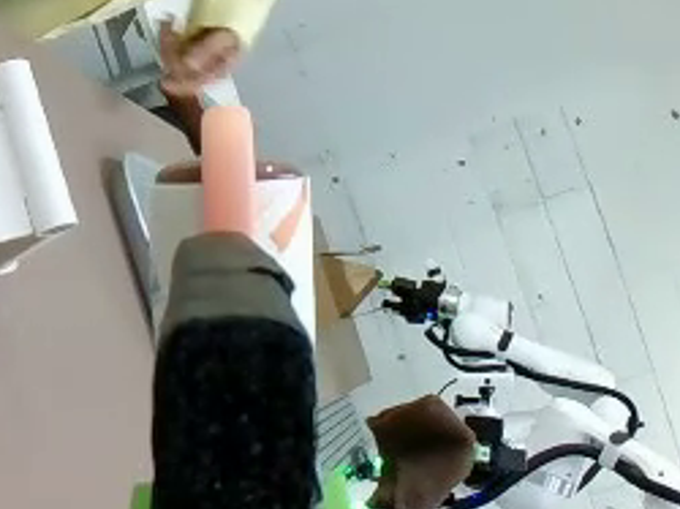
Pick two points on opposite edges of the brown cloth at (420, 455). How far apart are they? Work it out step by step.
Physical span: about 11.5 cm
Edges: (383, 457), (475, 454)
Span in pixels = sqrt((475 - 383)^2 + (457 - 454)^2) = 92 px
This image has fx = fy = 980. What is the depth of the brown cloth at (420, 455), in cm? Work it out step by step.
Depth = focal length * physical span / span in pixels = 980 * 11.5 / 92 = 122.5 cm
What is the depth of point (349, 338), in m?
2.788
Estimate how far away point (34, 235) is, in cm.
58.4
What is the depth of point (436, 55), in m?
4.019
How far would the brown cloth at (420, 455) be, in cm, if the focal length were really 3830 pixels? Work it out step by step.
Depth = focal length * physical span / span in pixels = 3830 * 11.5 / 92 = 478.8 cm
